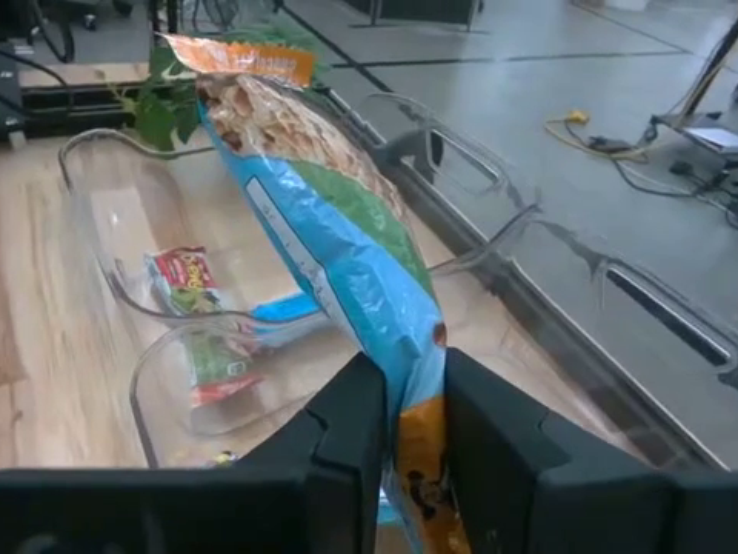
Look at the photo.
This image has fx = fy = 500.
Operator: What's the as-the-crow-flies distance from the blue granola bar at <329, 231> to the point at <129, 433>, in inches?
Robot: Somewhere around 9.2 inches.
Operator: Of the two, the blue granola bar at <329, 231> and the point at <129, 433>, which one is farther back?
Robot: It's the point at <129, 433>.
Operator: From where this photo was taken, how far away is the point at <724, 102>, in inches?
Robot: Roughly 129.7 inches.
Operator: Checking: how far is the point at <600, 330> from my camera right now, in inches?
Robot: About 14.9 inches from the camera.
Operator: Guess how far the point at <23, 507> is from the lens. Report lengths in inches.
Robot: The point at <23, 507> sits about 1.4 inches away.
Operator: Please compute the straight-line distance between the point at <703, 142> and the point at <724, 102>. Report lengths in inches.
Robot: Around 28.7 inches, point to point.
